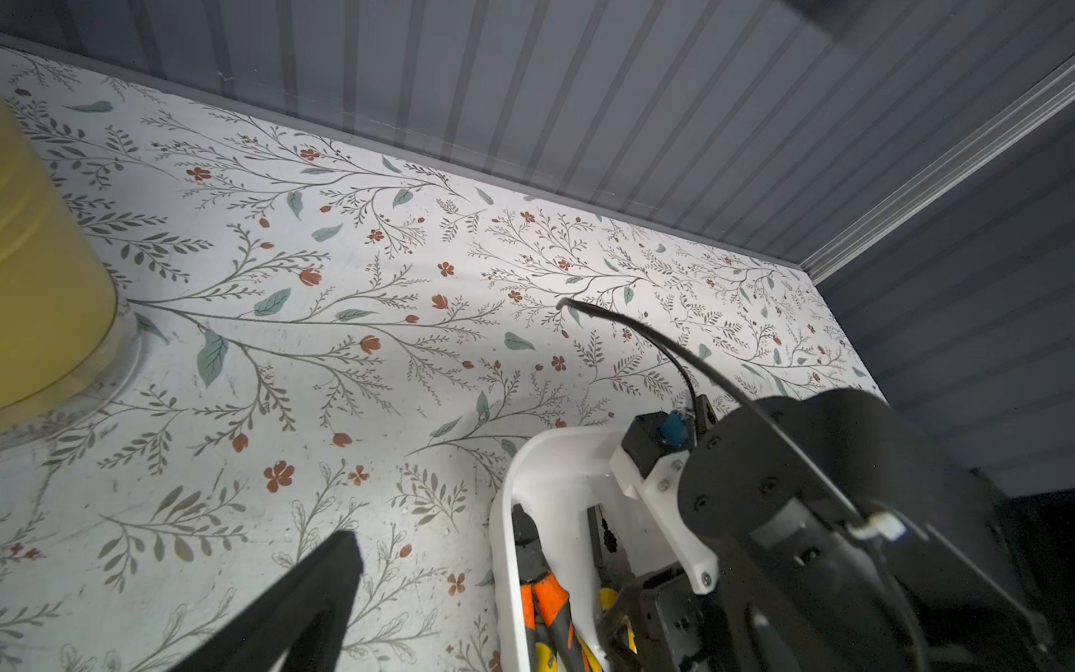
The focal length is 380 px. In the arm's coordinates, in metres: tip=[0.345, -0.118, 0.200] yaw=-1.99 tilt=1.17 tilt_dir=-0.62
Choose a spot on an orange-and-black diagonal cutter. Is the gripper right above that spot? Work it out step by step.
Orange-and-black diagonal cutter: pixel (543, 593)
Where the gripper would land: (410, 606)
Offset right in the image ≈ 0.071 m
Offset up in the image ≈ 0.005 m
Image right, in the arm's axes = (cos(yaw), sin(yaw)) = (cos(-1.99), sin(-1.99)) = (-0.407, -0.913)
Image up, in the arm's axes = (-sin(yaw), cos(yaw)) = (0.913, -0.407)
Move = offset right × image right + offset up × image up = 0.071 × (-0.407, -0.913) + 0.005 × (0.913, -0.407) = (-0.024, -0.067) m
New position = tip + move = (0.345, -0.118) + (-0.024, -0.067) = (0.321, -0.185) m
Length of the move = √((-0.024)² + (-0.067)²) = 0.071 m
Lined up (within 0.02 m)? 0.071 ≥ 0.02, so no
